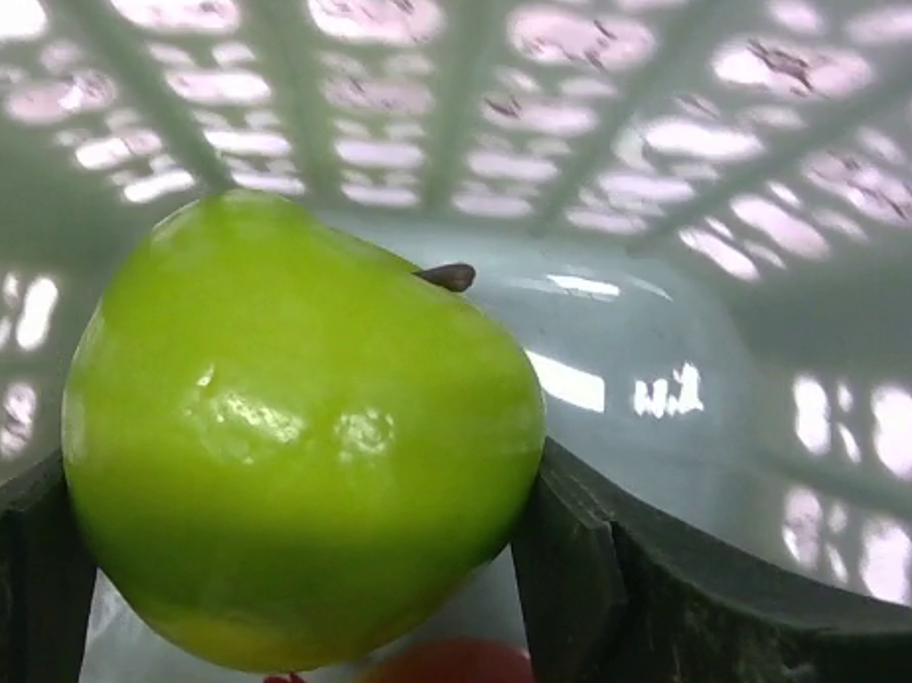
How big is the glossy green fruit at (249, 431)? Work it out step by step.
Actual size ≈ 6.8 cm
Edge pixels: (80, 345), (493, 555)
Size in the image = √((493 - 80)² + (555 - 345)²) = 463 px
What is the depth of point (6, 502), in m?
0.106
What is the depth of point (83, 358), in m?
0.113
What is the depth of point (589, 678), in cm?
9.9
